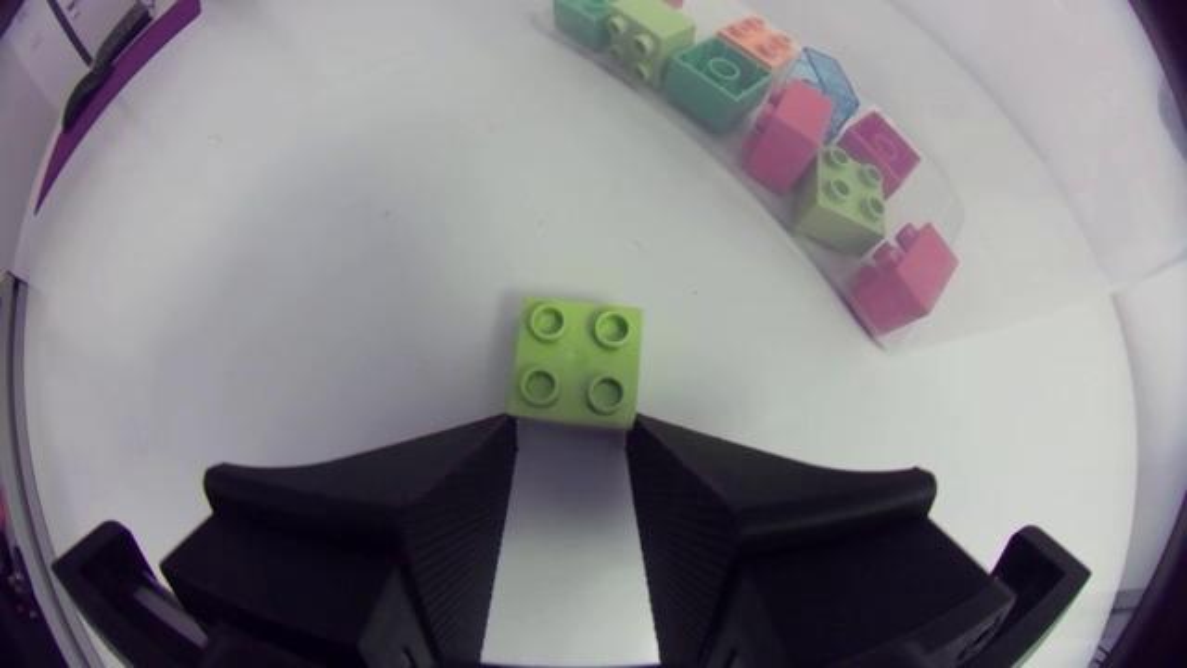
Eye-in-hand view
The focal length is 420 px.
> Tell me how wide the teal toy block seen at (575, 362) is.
Approx. 3.0 cm
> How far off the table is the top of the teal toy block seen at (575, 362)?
Approx. 2.6 cm
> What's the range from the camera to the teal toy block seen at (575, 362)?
Approx. 10.1 cm
